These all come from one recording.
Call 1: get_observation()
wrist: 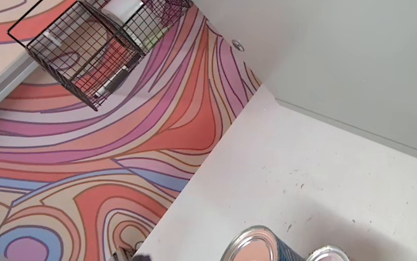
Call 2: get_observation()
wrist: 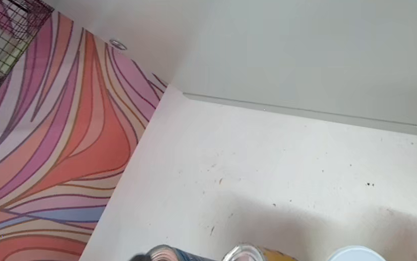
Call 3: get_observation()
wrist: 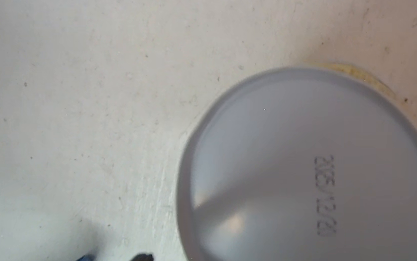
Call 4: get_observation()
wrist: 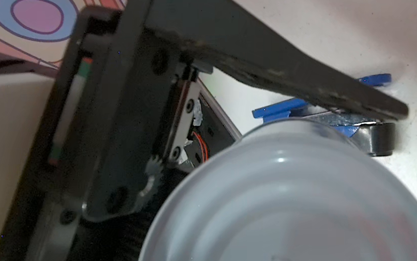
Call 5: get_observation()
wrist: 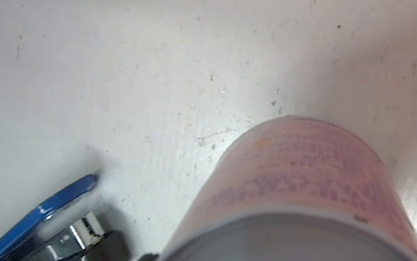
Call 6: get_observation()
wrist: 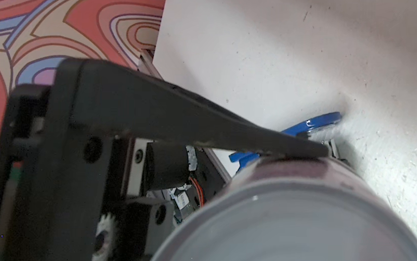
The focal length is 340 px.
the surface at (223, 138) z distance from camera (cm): 11.1
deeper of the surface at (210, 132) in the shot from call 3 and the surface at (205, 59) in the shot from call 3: surface at (205, 59) in the shot from call 3
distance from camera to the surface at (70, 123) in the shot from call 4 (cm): 10.9
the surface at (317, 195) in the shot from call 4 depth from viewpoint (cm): 7.8
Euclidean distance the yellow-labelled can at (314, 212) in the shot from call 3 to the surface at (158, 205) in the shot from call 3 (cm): 11.2
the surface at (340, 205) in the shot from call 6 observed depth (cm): 7.2
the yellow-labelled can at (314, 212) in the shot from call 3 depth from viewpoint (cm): 9.3
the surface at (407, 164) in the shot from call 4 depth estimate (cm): 25.4
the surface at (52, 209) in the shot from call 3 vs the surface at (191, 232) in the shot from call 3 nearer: surface at (191, 232) in the shot from call 3
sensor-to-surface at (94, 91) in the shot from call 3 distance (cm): 19.6
